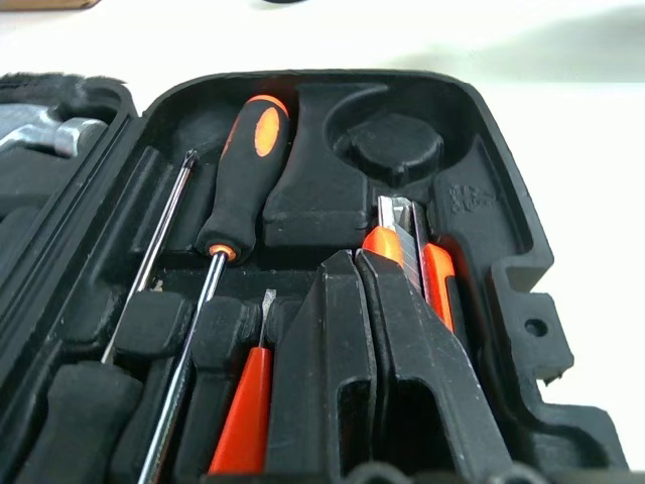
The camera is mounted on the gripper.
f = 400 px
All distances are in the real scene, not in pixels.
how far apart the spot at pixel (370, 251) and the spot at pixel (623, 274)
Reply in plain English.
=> Roughly 9.0 cm.
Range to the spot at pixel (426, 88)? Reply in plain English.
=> That's 16.2 cm.
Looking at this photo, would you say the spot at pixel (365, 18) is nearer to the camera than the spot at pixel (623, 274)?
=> No
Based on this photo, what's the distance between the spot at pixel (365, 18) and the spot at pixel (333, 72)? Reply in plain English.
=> roughly 11.9 cm
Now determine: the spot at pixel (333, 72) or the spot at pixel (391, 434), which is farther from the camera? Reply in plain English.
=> The spot at pixel (333, 72) is the more distant one.
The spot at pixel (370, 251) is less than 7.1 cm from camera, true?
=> No
